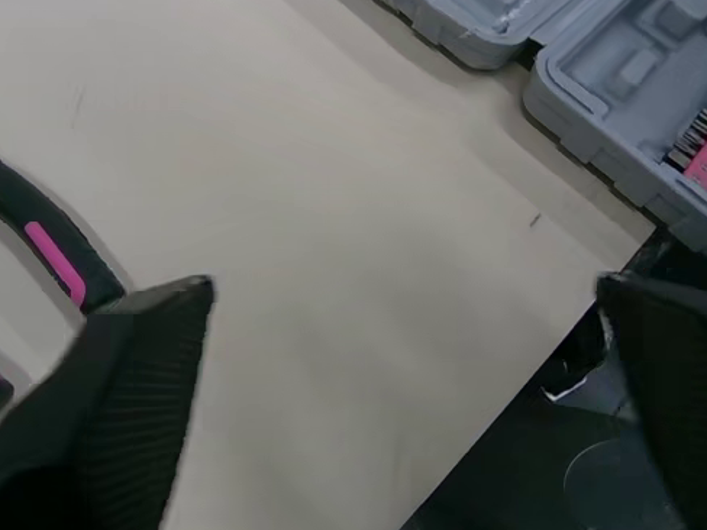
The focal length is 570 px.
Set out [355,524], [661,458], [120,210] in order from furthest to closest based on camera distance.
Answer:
1. [120,210]
2. [355,524]
3. [661,458]

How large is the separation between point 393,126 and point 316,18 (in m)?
0.060

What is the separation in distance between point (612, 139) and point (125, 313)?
17.9 cm

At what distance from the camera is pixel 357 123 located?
0.678ft

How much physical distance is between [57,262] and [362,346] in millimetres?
88

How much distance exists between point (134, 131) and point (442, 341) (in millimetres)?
123

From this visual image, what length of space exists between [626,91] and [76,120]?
0.208 m

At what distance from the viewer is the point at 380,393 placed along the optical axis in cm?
16.6

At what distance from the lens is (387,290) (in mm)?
181

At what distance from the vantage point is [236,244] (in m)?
0.180

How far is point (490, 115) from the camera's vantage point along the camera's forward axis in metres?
0.218

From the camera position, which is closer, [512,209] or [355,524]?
[355,524]

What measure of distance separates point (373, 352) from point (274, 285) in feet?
0.119

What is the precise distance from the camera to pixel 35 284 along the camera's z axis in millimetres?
162

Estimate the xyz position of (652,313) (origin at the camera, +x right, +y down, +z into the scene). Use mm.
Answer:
(45, 7, 84)

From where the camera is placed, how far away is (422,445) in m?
0.162

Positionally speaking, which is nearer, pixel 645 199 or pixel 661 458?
pixel 661 458

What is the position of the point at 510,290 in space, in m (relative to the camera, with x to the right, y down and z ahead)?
(0.052, 0.008, 0.187)

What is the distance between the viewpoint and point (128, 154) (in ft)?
0.613

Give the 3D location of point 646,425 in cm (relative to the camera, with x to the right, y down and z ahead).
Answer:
(4.5, 2.4, 8.6)

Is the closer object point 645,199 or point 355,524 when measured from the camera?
point 355,524

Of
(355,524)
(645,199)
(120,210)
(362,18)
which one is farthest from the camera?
(362,18)

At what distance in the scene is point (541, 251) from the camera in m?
0.195
